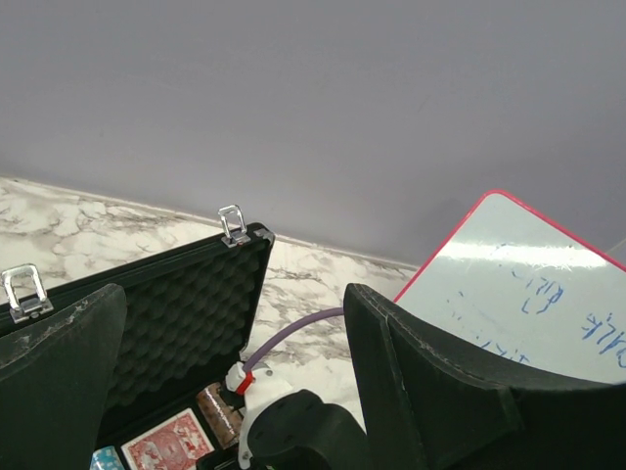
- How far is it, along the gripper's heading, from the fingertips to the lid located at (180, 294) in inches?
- ~6.2 in.
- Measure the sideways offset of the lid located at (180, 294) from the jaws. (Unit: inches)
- Left by 2.8 in.
